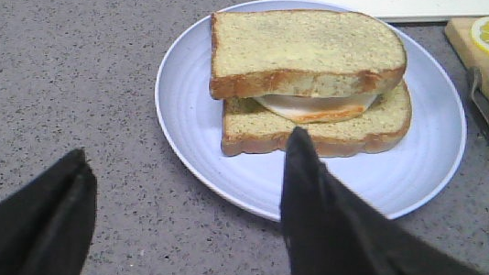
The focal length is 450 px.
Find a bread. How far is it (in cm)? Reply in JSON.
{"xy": [316, 53], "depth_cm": 32.6}
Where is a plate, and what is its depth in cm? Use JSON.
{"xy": [396, 181], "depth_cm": 31.5}
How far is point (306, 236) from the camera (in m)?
0.10
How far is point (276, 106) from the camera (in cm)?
33.1
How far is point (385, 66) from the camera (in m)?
0.31
